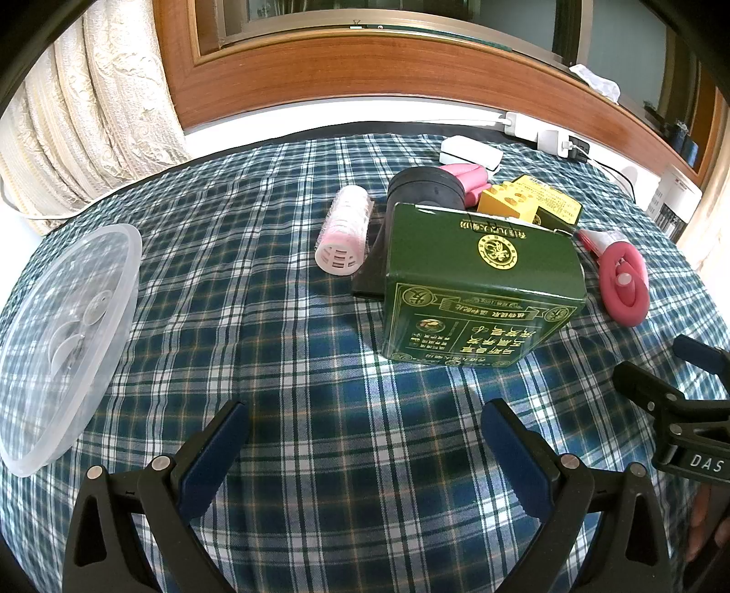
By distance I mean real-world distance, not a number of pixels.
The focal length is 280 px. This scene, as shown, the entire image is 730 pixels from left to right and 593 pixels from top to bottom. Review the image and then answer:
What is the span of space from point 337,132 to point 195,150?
23.3 centimetres

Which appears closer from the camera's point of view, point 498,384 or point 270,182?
point 498,384

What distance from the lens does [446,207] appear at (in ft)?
0.45

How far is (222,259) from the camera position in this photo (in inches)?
6.81

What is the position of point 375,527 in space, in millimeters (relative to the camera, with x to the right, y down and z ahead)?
(3, 79, 86)

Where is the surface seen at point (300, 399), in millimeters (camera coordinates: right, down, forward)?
(-29, 35, 117)

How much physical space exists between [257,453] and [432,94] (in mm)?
470

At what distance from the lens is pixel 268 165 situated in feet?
0.88

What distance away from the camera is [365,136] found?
0.32 m

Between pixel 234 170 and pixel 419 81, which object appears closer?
pixel 234 170

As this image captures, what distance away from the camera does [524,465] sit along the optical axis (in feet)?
0.23

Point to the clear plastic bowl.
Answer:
[59,346]

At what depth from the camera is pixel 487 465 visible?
0.324ft

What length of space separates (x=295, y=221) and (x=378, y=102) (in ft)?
0.93

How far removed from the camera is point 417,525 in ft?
0.28

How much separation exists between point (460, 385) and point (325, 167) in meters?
0.25

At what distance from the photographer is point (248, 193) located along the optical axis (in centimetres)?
23.0

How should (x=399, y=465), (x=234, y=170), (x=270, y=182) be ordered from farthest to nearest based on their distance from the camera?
(x=234, y=170)
(x=270, y=182)
(x=399, y=465)
